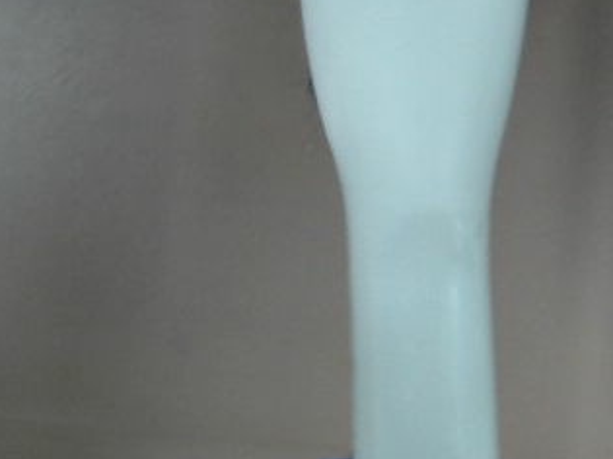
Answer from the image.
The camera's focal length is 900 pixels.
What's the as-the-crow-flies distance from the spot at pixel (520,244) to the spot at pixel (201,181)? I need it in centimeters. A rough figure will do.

10

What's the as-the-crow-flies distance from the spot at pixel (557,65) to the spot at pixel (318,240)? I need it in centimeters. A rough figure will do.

9

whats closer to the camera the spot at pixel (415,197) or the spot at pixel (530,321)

spot at pixel (415,197)

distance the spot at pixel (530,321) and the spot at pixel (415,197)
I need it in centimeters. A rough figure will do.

15

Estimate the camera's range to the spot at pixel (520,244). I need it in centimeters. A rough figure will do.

28

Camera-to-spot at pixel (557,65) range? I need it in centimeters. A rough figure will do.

27

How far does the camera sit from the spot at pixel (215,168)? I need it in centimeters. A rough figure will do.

28

